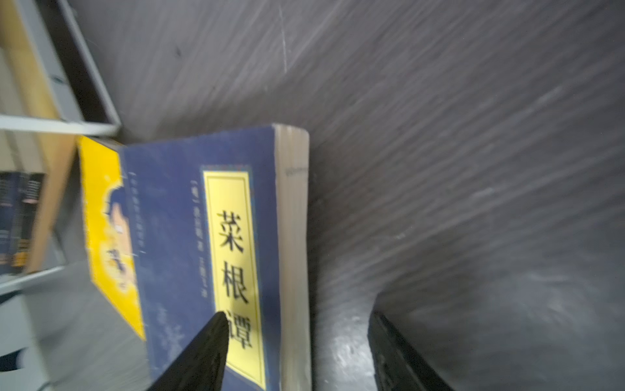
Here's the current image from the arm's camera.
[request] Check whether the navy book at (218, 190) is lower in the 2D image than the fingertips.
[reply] no
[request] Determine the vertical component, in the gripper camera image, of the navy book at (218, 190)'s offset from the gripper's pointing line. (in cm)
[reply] up 4.9 cm
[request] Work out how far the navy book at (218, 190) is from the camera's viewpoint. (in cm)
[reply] around 9.1 cm
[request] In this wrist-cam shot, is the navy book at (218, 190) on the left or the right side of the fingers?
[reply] left
